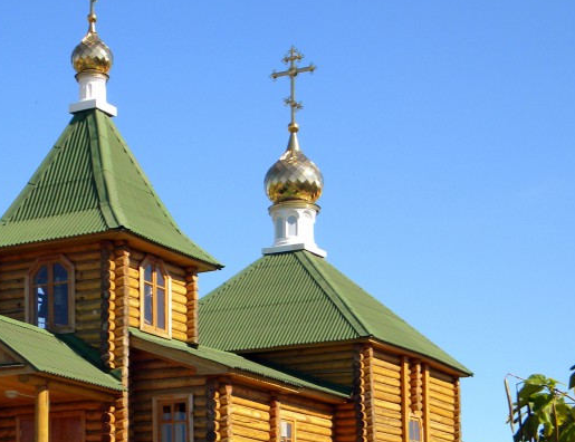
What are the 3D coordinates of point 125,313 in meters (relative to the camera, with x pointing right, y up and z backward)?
(-2.67, -1.52, -19.67)

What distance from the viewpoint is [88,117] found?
74.0 ft

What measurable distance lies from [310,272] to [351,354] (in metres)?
3.18

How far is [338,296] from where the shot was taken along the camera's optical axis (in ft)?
81.8

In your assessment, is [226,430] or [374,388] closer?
[226,430]

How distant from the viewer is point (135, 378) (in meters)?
19.9

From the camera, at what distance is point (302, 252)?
27.4m

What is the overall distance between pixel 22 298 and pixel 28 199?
6.92ft

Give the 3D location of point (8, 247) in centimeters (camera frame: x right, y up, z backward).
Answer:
(-476, -44, -2029)

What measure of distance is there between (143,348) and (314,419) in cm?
446

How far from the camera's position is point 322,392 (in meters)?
22.4

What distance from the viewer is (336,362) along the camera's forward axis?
23.8 meters

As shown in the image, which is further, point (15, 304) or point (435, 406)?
point (435, 406)

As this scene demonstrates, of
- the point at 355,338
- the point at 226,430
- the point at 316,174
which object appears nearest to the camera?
the point at 226,430

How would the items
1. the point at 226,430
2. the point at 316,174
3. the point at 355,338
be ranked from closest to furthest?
the point at 226,430
the point at 355,338
the point at 316,174

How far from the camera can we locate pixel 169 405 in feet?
64.9

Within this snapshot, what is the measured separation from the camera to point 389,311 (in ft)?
89.6

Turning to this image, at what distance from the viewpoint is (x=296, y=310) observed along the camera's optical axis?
25059 mm

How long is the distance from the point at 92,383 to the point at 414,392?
30.6ft

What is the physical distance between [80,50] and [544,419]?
60.9ft

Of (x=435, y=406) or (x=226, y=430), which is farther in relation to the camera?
(x=435, y=406)

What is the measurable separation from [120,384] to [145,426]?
3.66 feet

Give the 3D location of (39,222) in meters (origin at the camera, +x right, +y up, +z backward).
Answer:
(-4.33, -0.03, -20.83)
